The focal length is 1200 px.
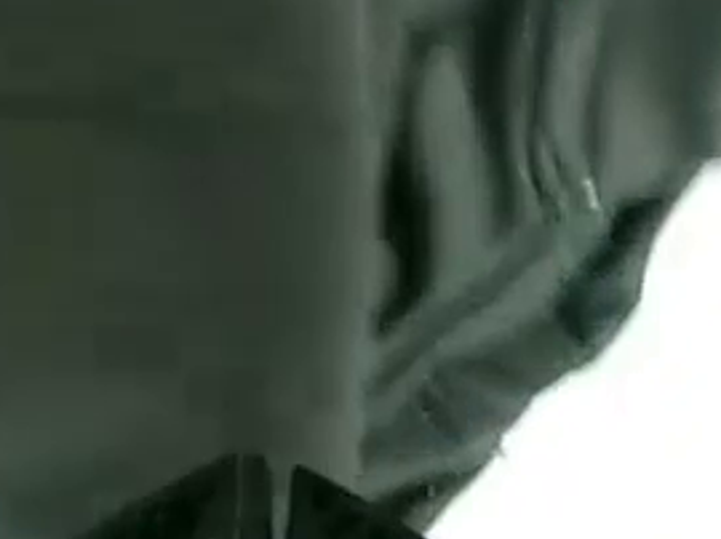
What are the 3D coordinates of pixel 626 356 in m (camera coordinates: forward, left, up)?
(0.167, -0.037, -0.012)

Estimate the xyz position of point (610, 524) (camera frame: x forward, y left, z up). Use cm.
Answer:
(17.1, -3.6, -3.6)

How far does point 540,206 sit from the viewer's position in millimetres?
155

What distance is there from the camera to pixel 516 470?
16.8 cm

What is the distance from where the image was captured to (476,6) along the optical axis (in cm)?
15.2

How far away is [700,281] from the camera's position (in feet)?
0.546

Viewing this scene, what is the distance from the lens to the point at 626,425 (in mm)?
169

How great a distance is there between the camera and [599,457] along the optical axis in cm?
16.9

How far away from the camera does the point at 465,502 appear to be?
168 mm

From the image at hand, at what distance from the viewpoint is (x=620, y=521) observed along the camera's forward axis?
0.561ft

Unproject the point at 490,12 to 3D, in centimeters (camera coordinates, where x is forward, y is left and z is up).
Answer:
(15.2, -1.6, 3.2)

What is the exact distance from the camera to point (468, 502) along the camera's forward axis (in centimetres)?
16.8
